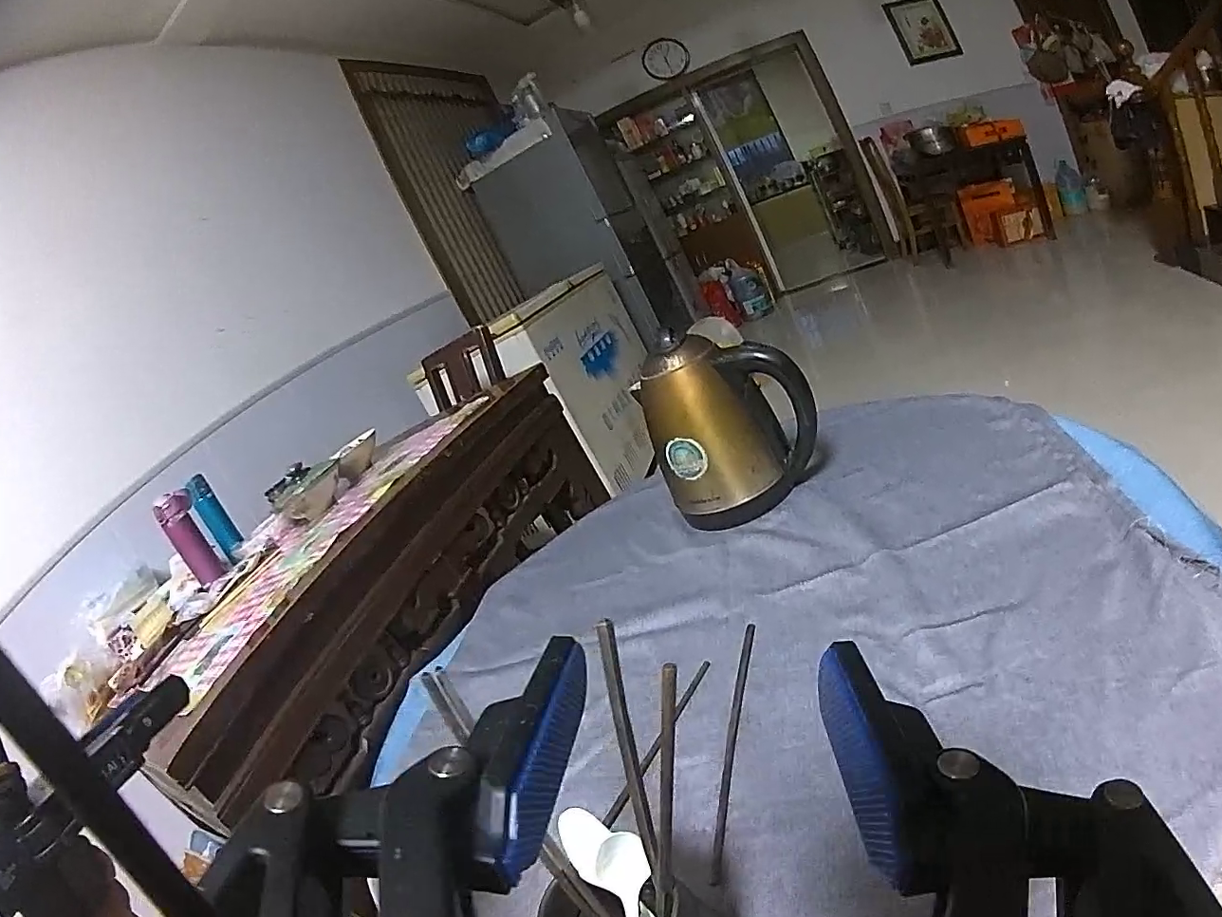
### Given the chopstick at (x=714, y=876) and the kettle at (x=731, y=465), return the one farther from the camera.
The kettle

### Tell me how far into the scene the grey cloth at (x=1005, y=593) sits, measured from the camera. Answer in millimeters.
421 mm

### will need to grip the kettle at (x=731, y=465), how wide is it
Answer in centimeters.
19.1 cm

